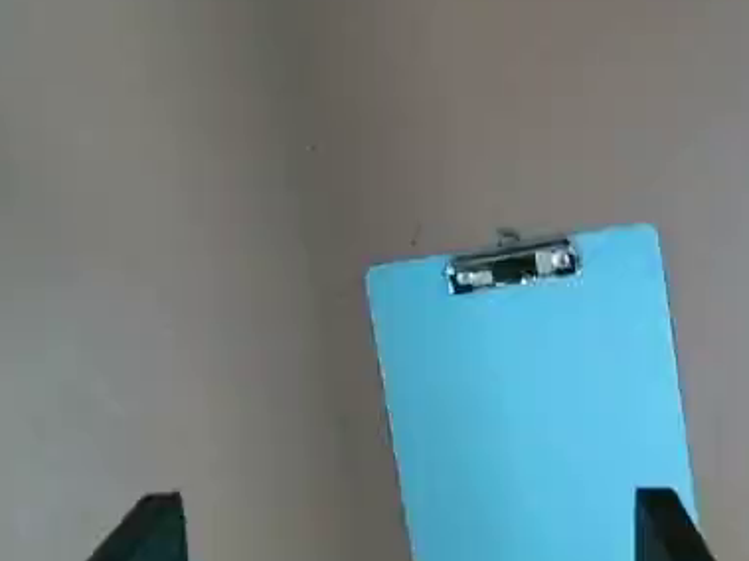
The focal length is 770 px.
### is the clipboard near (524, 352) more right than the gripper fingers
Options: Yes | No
Yes

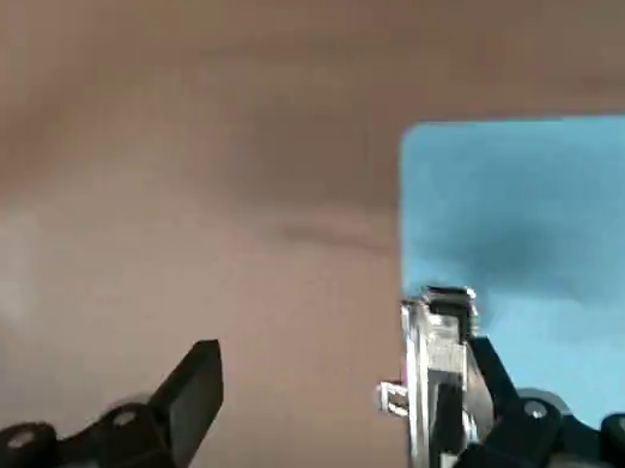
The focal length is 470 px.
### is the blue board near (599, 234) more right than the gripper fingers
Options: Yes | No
Yes

